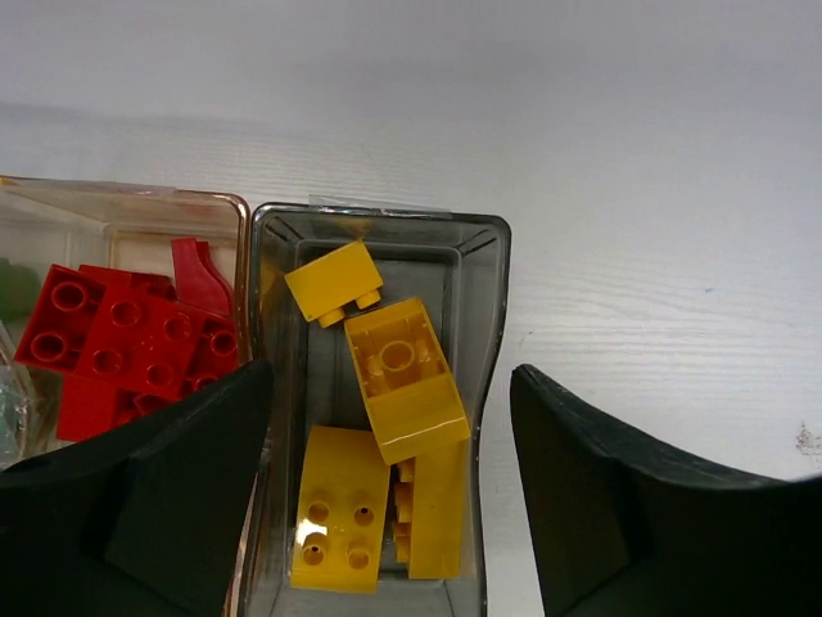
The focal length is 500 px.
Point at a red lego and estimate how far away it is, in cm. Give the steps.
Location: (203, 288)
Endpoints: (175, 280), (220, 274)
Size in pixels = √((220 − 175)² + (280 − 274)²) = 45 px
Actual size ≈ 1.7 cm
Depth = focal length × actual size / size in pixels = 500 × 1.7 / 45 = 18.9 cm
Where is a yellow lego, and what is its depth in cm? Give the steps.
Location: (343, 487)
Endpoints: (332, 590), (350, 430)
Size in pixels = √((350 − 332)² + (590 − 430)²) = 161 px
Actual size ≈ 5.8 cm
Depth = focal length × actual size / size in pixels = 500 × 5.8 / 161 = 18.0 cm
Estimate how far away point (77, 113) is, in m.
0.206
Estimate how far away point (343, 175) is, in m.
0.215
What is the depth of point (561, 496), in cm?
9.8
